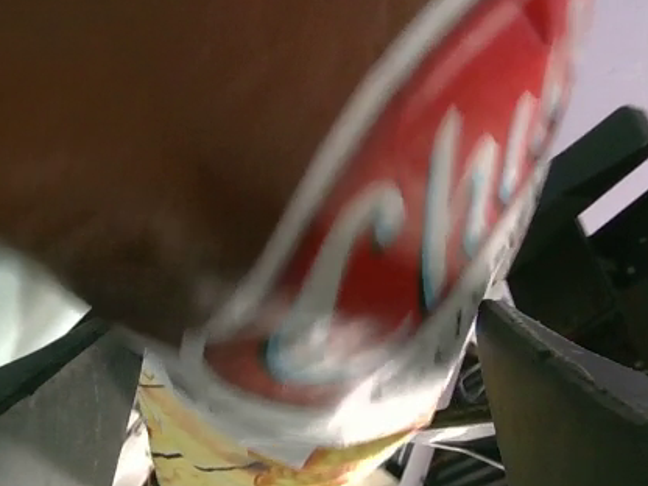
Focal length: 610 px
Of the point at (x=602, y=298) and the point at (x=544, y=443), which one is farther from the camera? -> The point at (x=602, y=298).
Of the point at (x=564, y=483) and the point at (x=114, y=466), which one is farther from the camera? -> The point at (x=114, y=466).
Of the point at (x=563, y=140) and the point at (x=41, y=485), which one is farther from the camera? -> The point at (x=563, y=140).
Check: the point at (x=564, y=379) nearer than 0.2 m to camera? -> Yes.
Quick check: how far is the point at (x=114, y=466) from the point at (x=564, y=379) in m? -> 0.091 m.
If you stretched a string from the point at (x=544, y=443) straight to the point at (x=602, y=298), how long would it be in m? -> 0.156 m.
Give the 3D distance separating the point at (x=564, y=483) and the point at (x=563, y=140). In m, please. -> 0.693 m.
